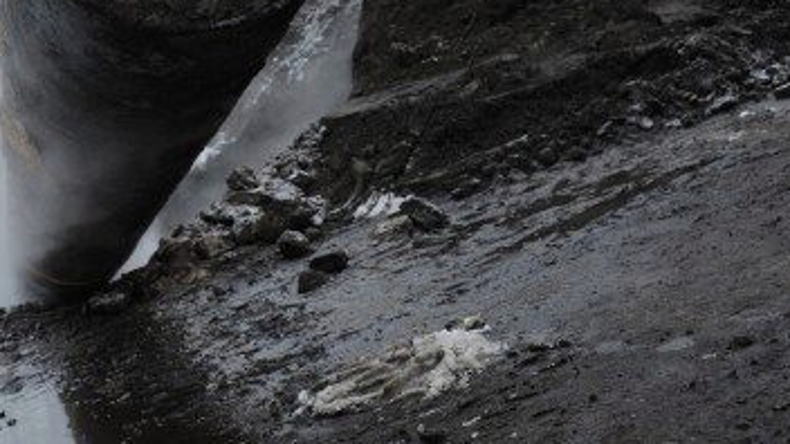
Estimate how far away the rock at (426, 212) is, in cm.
433.4
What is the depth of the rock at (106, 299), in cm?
484.8
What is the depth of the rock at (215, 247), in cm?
517.2
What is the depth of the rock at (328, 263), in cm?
407.8
